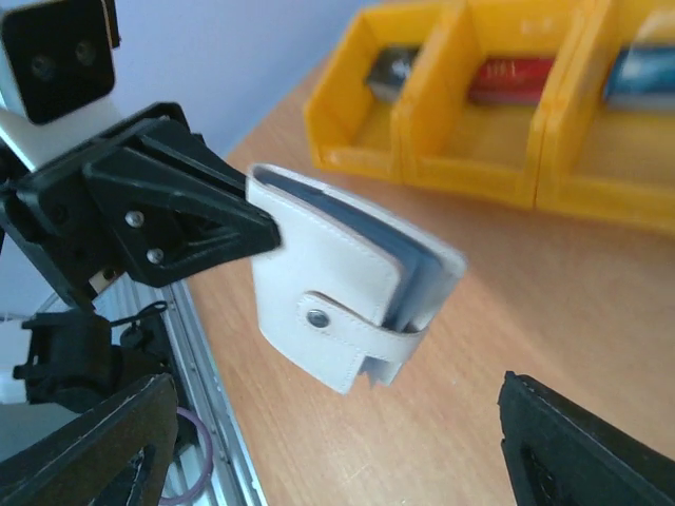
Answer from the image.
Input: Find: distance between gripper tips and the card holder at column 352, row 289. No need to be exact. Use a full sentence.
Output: The straight-line distance between the gripper tips and the card holder at column 352, row 289 is 0.06 meters.
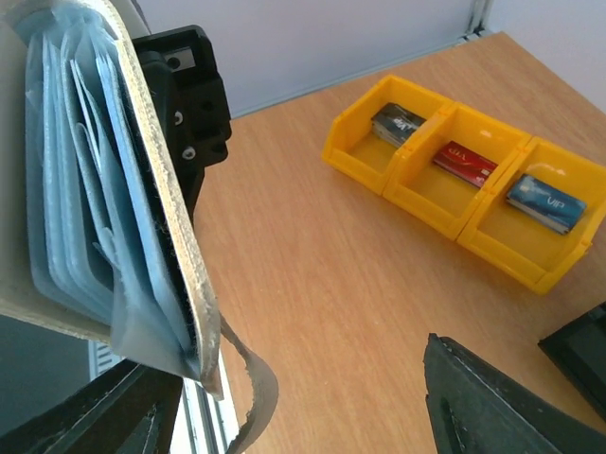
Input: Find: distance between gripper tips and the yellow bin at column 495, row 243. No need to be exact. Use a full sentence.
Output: The straight-line distance between the gripper tips and the yellow bin at column 495, row 243 is 0.44 meters.
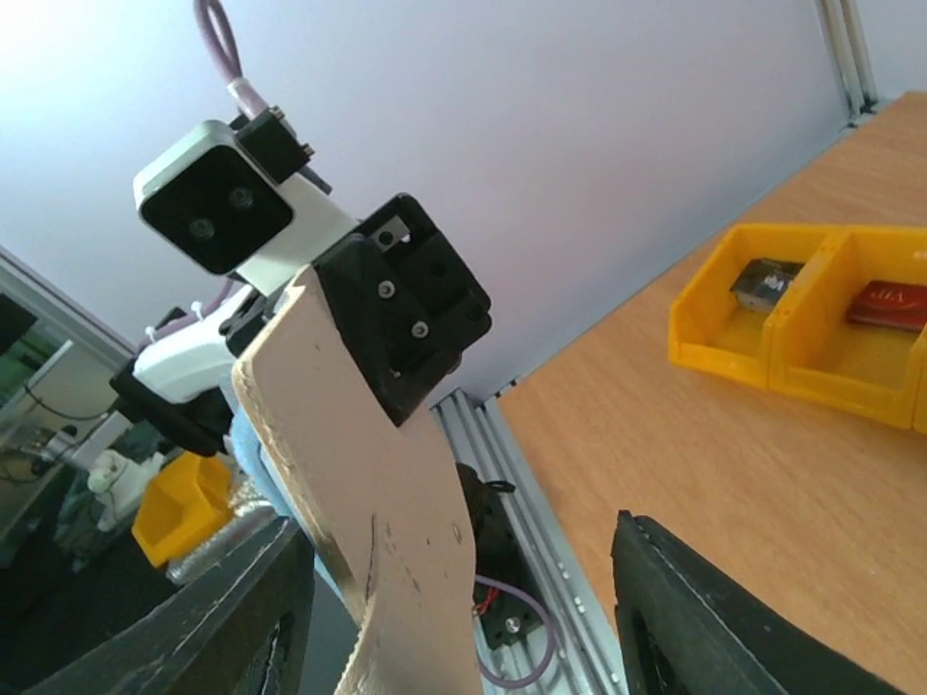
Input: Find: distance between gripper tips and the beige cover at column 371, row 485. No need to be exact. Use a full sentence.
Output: The straight-line distance between the gripper tips and the beige cover is 0.03 meters.
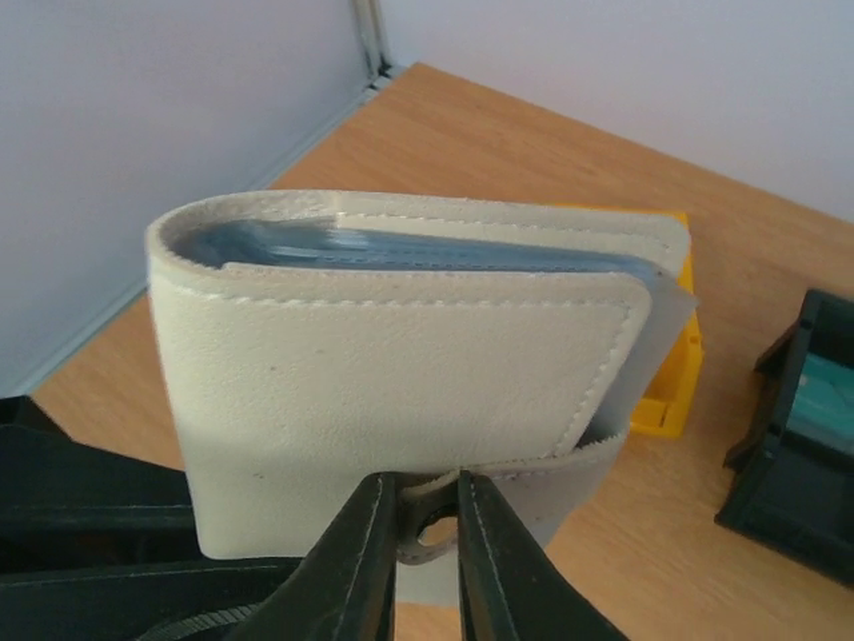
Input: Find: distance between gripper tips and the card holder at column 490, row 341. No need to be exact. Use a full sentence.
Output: The straight-line distance between the gripper tips and the card holder at column 490, row 341 is 0.04 meters.
